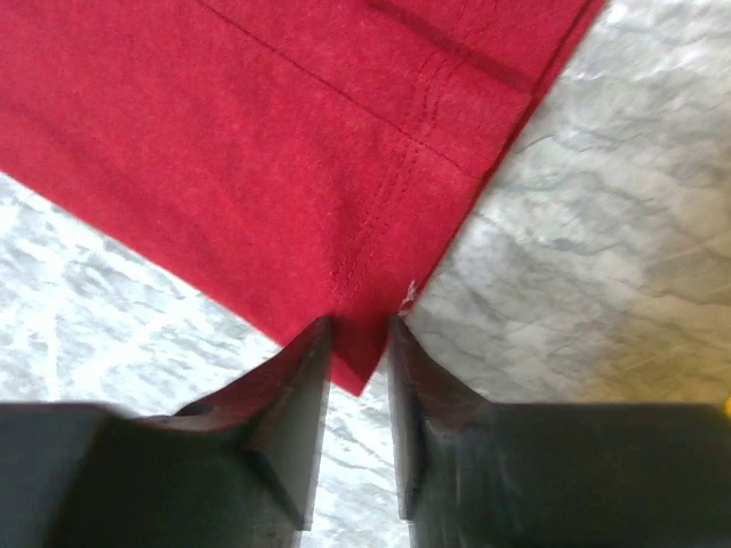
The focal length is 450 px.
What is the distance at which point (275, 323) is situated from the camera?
173 mm

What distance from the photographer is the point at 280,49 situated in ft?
0.405

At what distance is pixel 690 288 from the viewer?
4.66 inches

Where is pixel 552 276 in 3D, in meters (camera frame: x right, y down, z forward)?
(0.052, 0.002, 0.130)

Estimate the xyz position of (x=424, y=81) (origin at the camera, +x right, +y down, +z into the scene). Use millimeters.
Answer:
(13, -49, 114)

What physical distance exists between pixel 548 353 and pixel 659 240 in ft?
0.154

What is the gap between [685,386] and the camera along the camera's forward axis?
13.2 centimetres

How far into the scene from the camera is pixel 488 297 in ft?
0.459

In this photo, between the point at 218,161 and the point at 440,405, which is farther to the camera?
the point at 218,161

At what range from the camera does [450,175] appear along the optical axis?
0.407 ft

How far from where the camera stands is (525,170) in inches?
4.68

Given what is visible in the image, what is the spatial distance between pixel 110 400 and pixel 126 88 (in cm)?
17.9

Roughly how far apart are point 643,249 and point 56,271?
0.239 m

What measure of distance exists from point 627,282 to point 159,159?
0.505ft

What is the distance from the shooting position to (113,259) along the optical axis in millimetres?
192

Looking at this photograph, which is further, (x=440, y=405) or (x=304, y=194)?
(x=304, y=194)

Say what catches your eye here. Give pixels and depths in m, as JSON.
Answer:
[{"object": "shirt", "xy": [287, 137], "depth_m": 0.136}]

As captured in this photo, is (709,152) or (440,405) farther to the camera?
(709,152)
